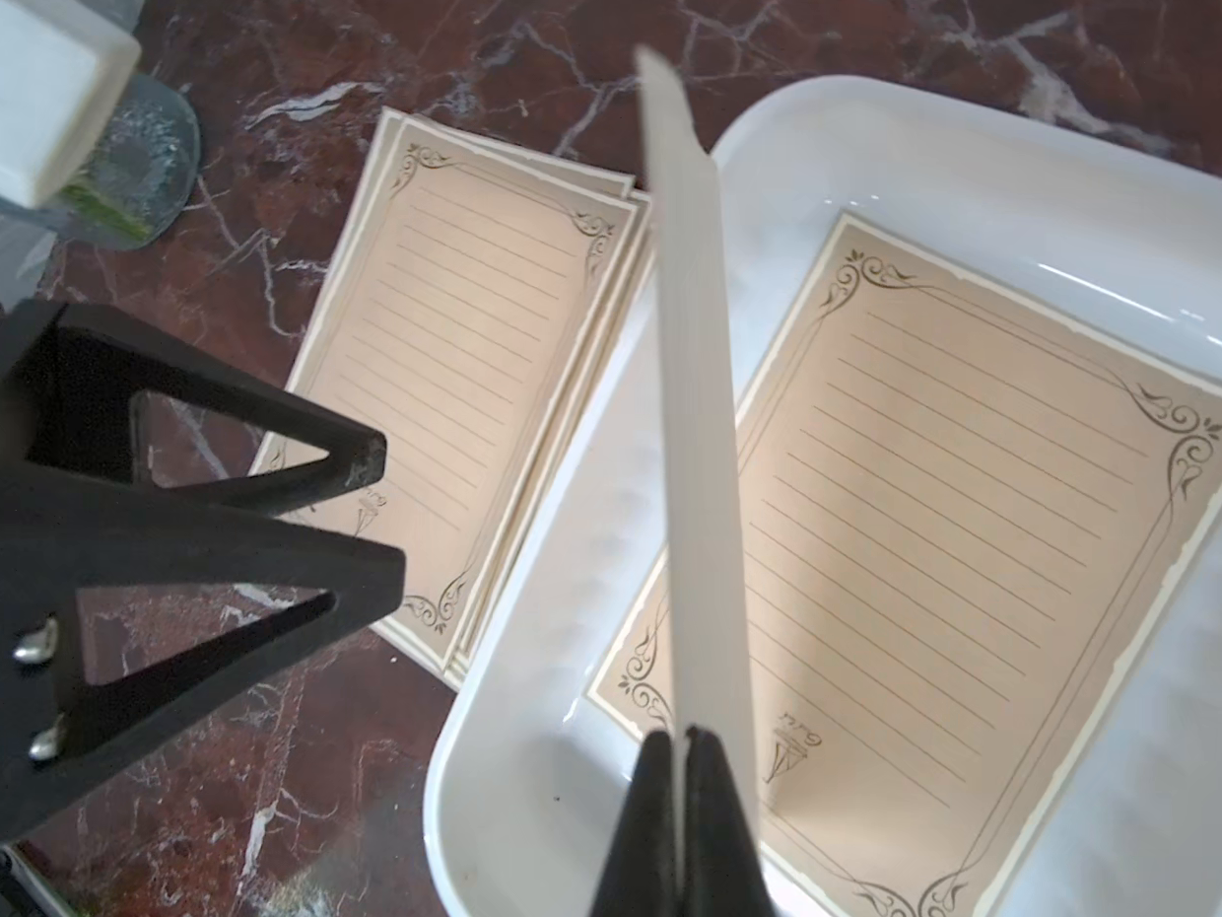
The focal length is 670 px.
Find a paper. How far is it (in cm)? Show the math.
Position in the image: (989, 475)
Opposite edges: (775, 858), (1059, 313)
Size in pixels = √((1059 − 775)² + (858 − 313)²) = 615 px
Actual size ≈ 25.2 cm
Distance = focal length × actual size / size in pixels = 670 × 25.2 / 615 = 27.5 cm
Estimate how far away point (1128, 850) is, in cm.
23.3
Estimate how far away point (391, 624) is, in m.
0.376
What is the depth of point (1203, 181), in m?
0.215
